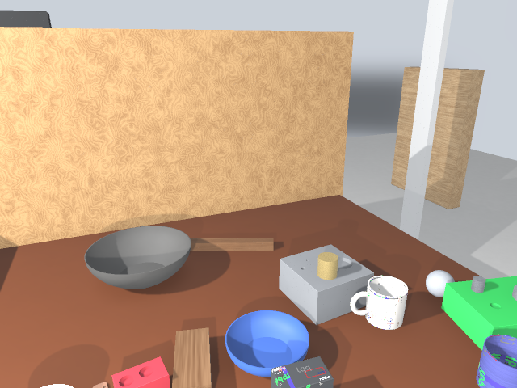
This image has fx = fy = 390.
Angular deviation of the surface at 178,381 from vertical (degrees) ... 90
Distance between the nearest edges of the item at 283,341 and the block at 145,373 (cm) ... 10
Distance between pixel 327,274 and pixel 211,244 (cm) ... 37
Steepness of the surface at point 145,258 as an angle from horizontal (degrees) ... 34
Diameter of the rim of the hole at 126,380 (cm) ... 2
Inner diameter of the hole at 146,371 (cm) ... 2
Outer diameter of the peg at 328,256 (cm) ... 4
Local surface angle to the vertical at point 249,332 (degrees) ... 51
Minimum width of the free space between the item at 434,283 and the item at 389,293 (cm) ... 9
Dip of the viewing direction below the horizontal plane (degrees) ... 20
